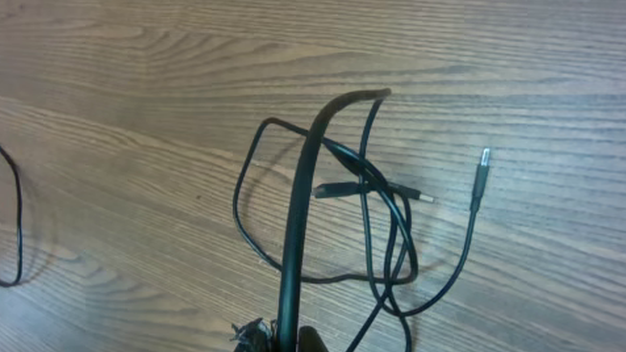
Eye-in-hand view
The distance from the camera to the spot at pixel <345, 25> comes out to 41cm.
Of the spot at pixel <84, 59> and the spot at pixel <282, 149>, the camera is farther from the spot at pixel <84, 59>.
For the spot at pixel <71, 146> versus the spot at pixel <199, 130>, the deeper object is the spot at pixel <71, 146>.
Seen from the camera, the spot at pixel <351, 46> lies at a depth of 40cm.
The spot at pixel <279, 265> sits 40cm from the camera.
